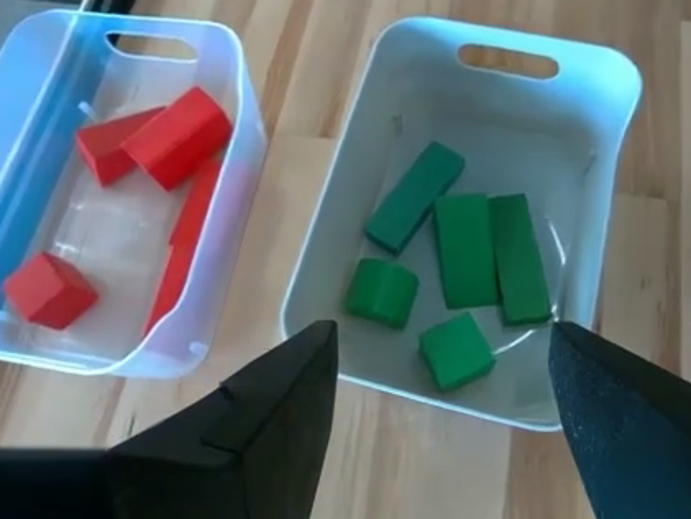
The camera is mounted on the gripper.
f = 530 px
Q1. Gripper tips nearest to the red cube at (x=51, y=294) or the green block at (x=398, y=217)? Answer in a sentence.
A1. Of the green block at (x=398, y=217) and the red cube at (x=51, y=294), the fingertips are closer to the green block.

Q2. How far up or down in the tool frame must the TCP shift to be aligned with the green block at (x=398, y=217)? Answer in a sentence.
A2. The up/down move of the end effector in its own frame that lines it up with the green block at (x=398, y=217) is 3.2 cm down.

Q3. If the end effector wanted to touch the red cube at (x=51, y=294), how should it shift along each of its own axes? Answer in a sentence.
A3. The fingertips will meet the red cube at (x=51, y=294) after a gripper-frame move of 20.7 cm left, 6.5 cm down and 17.1 cm forward.

